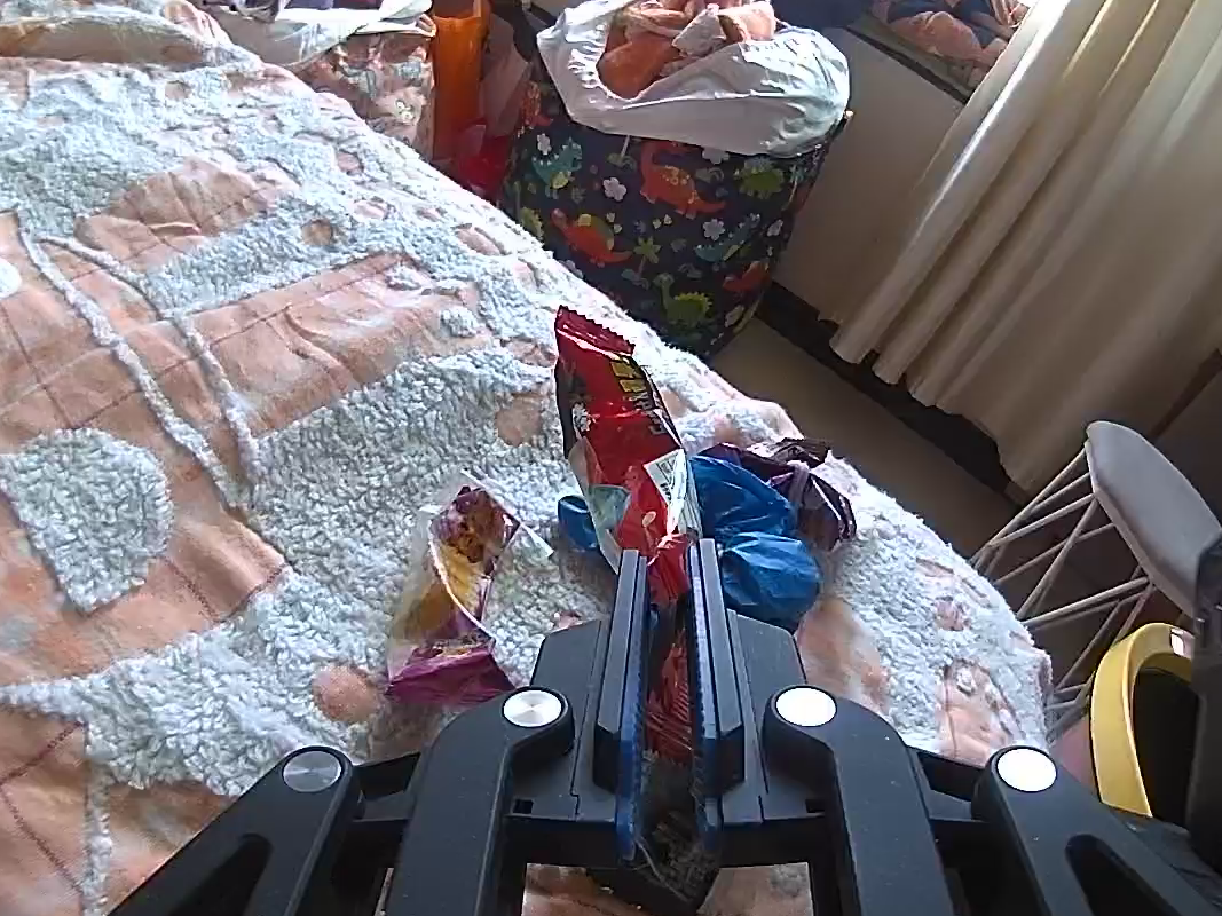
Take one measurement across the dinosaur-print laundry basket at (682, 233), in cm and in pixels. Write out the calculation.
Actual size ≈ 49.0 cm
Edge pixels: (508, 170), (786, 241)
Size in the image = √((786 − 508)² + (241 − 170)²) = 287 px
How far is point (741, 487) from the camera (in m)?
0.238
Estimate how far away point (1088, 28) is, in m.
0.897
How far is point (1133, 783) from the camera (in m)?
0.209
